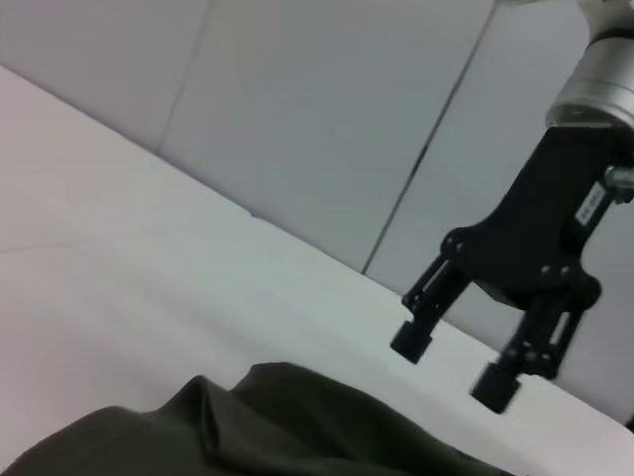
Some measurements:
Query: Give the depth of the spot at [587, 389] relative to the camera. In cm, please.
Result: 80.8 cm
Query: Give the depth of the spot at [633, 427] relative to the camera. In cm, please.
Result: 80.8 cm
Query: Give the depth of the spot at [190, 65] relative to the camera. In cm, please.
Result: 93.6 cm
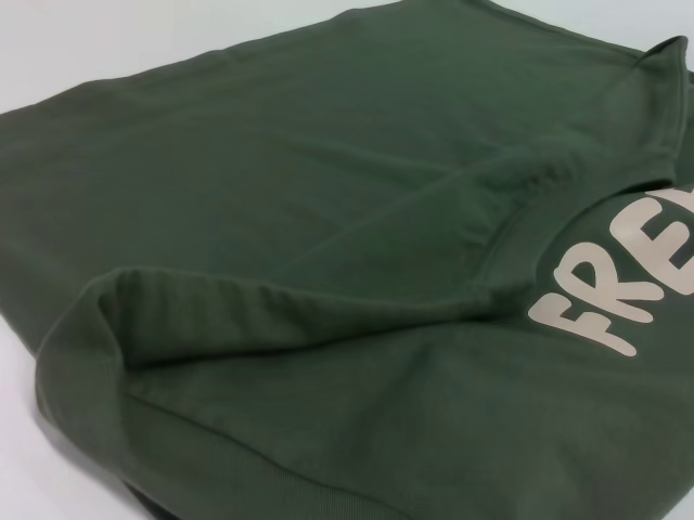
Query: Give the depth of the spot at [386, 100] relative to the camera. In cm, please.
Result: 46.1 cm
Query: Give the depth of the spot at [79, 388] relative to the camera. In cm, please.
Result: 23.3 cm
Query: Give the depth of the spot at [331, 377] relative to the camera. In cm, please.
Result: 26.3 cm
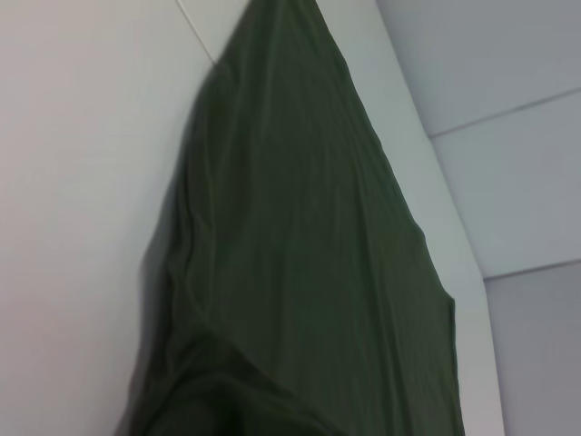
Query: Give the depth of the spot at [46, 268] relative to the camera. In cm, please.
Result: 17.3 cm
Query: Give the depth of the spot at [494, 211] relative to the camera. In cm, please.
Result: 103.0 cm
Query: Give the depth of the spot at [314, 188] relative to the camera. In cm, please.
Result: 39.3 cm
